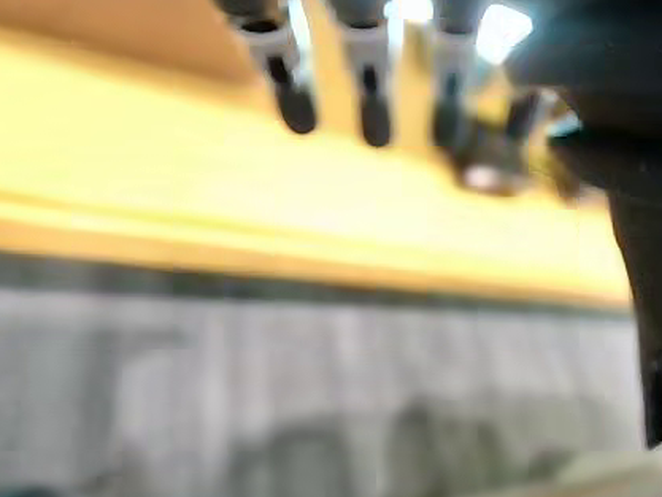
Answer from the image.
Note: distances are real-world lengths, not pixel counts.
direct distance point (x=113, y=432)–point (x=296, y=321) ... 0.226 m
point (x=23, y=473) camera distance ... 0.435 m
direct distance point (x=643, y=316)–point (x=308, y=315) ... 0.563 m
distance from camera to point (x=296, y=321) ... 0.622 m
depth excess of point (x=113, y=432) over point (x=659, y=437) ... 0.383 m
point (x=308, y=315) camera range ... 0.633 m
camera range to point (x=516, y=61) ... 0.068 m
